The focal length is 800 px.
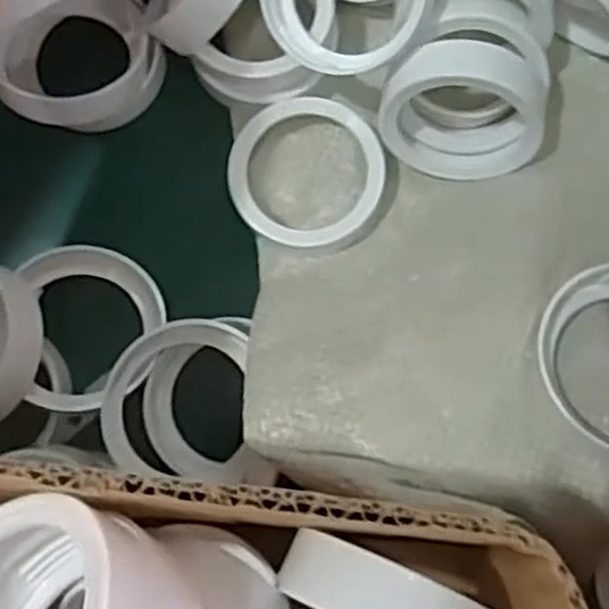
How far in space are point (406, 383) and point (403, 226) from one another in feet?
0.231

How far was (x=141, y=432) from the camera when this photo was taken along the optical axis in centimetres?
27.1

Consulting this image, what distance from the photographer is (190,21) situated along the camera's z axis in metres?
0.249

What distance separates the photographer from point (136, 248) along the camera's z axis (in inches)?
11.58

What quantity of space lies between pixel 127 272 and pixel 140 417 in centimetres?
4.9

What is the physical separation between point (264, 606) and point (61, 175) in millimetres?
177

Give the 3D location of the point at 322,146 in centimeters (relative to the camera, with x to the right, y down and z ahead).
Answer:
(0.6, -5.7, 28.7)

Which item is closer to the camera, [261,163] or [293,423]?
[293,423]

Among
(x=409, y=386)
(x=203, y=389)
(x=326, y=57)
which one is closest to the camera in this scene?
(x=409, y=386)

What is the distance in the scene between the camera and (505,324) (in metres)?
0.235

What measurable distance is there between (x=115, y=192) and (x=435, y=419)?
0.485 ft

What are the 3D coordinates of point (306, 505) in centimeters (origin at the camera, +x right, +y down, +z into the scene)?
(0.1, 4.7, 20.0)

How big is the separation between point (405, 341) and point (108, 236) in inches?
4.82

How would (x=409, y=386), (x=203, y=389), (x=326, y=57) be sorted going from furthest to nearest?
(x=203, y=389) > (x=326, y=57) > (x=409, y=386)

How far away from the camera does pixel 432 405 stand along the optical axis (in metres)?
0.224

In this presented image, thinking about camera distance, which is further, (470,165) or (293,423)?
(470,165)

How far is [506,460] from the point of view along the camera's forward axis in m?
0.218

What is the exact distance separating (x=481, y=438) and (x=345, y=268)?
3.12 inches

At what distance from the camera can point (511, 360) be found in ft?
0.753

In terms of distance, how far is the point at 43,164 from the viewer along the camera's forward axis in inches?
11.71

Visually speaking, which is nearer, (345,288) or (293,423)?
(293,423)

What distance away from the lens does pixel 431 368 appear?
0.228 m

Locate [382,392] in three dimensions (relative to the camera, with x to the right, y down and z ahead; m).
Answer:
(0.022, 0.024, 0.227)
